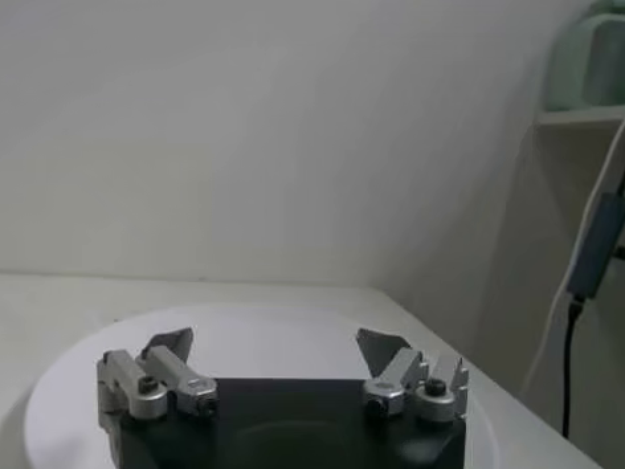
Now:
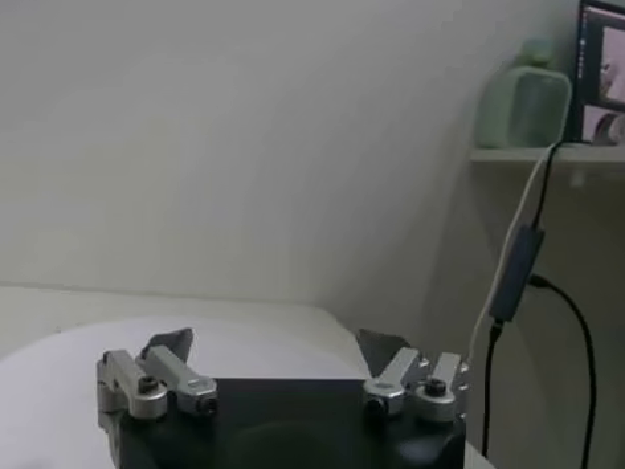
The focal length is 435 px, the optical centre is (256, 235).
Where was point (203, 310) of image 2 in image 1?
[252, 296]
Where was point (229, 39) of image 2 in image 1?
[272, 12]
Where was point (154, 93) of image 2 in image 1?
[197, 75]
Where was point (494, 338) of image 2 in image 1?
[574, 316]
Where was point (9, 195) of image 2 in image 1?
[62, 187]
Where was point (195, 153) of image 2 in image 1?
[241, 134]
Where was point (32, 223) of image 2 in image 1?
[85, 214]
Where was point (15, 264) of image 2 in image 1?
[71, 255]
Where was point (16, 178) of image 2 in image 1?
[68, 170]
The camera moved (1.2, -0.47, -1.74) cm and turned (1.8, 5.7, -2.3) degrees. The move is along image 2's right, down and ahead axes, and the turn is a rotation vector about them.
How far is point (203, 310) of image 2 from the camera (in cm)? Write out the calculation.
Same point in image 1: (252, 296)
Lens distortion: small
Without the rotation = (252, 296) rotated by (-1.8, -5.7, 2.3) degrees = (206, 309)
Disparity in x = 206 - 203 = 3 px, too small to triangulate
Depth ≈ 60.6 cm
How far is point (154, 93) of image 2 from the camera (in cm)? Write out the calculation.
Same point in image 1: (197, 75)
Lens distortion: small
Without the rotation = (197, 75) rotated by (-1.8, -5.7, 2.3) degrees = (159, 85)
Disparity in y = 85 - 93 = -8 px, too small to triangulate
Depth ≈ 58.2 cm
